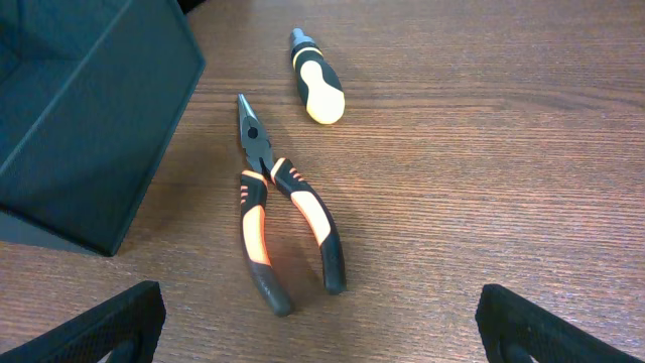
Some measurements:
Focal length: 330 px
Compute the distance along the gripper's forward axis from the finger tips to the screwdriver. In inches, please. Round it.
Answer: 6 inches
Does the end effector need a leftward or rightward shift to align with the pliers?
Answer: left
Along the approach direction, how far must the gripper still advance to reach the pliers (inches)? Round it.
Answer: 5 inches
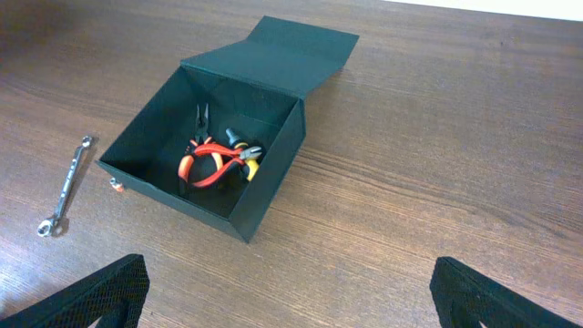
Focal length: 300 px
Compute the distance along the gripper's forward axis from the finger tips to the orange-and-black pliers at 203,139. In inches, please. Round it.
Answer: 14 inches
Does the end effector need a leftward or rightward shift to align with the orange-and-black pliers at 203,139?
Answer: left
